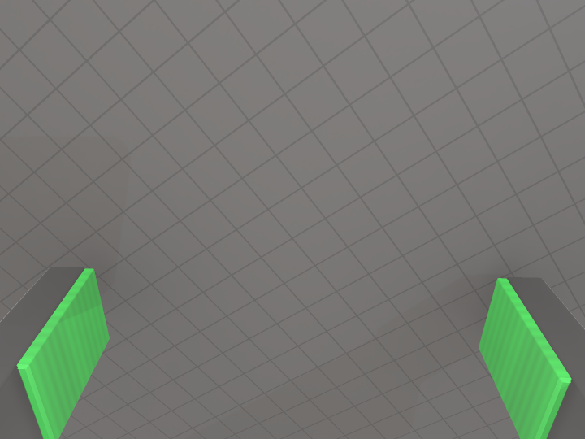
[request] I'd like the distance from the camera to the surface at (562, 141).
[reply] 8.7 centimetres.
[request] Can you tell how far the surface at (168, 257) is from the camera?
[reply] 10.4 centimetres.
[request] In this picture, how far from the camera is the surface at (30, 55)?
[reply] 8.4 centimetres.
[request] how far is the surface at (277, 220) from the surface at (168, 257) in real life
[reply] 2.6 centimetres.
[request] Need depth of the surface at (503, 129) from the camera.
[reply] 8.7 centimetres.
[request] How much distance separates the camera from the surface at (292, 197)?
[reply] 9.5 centimetres.
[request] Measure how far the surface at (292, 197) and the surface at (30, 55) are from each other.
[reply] 5.4 centimetres.
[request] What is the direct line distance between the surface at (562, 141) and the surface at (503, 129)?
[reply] 1.1 centimetres.
